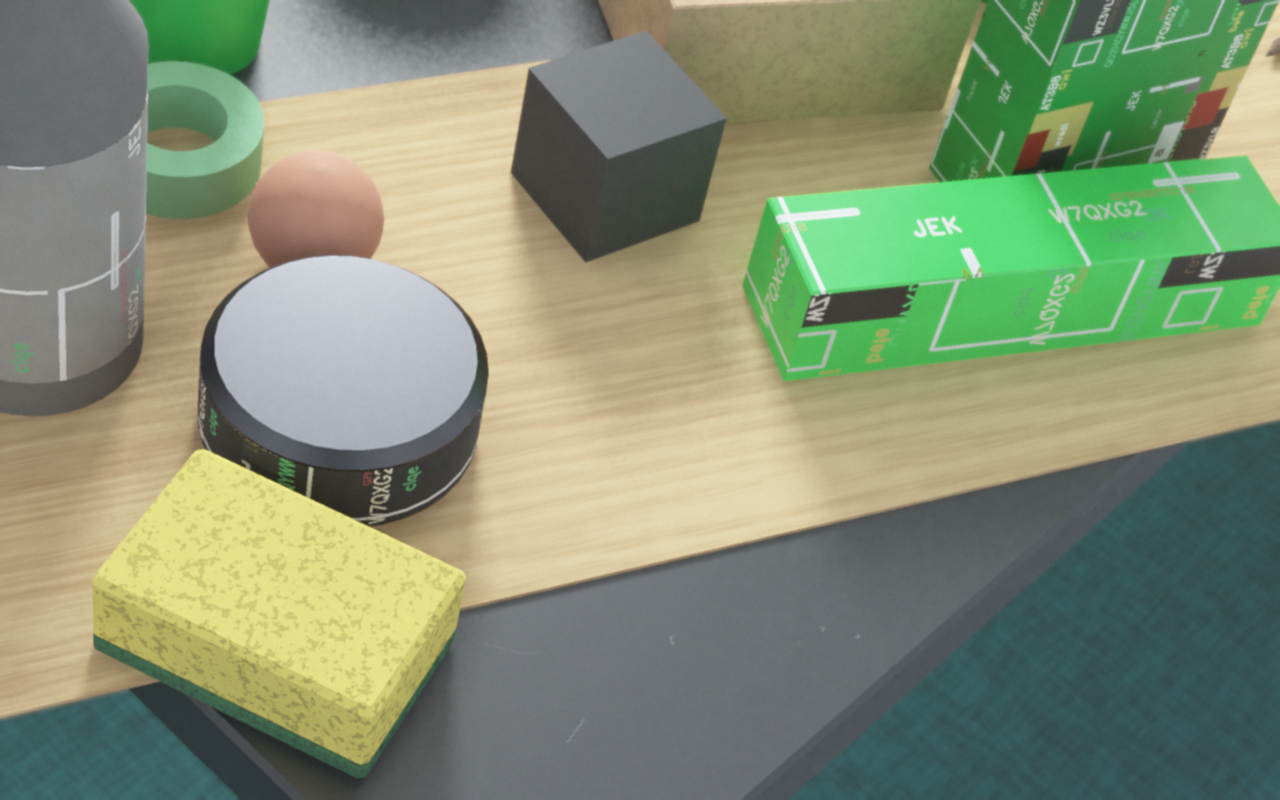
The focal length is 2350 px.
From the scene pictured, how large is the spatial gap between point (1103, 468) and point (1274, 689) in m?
1.17

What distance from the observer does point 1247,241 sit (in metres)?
0.78

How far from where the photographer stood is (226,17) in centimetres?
79.0

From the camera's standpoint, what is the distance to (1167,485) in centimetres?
198.8

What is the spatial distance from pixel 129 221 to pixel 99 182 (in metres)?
0.03

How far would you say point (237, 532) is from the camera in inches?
25.35

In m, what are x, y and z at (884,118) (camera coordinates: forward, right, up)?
(0.857, 0.089, 0.103)

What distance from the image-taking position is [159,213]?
2.498 ft

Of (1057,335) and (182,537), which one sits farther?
(1057,335)

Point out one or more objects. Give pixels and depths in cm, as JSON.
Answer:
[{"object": "ball", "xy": [315, 209], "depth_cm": 72.3}]

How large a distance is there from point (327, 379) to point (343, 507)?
0.123ft

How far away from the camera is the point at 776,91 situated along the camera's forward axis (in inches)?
32.84

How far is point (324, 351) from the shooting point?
0.69 metres

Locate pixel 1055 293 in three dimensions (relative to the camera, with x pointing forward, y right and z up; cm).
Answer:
(76.7, 13.6, 3.5)

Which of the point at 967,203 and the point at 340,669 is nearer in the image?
the point at 340,669

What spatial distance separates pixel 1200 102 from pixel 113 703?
1.08 metres

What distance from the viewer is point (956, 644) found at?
73.2 cm

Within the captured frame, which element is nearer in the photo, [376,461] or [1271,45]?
[376,461]
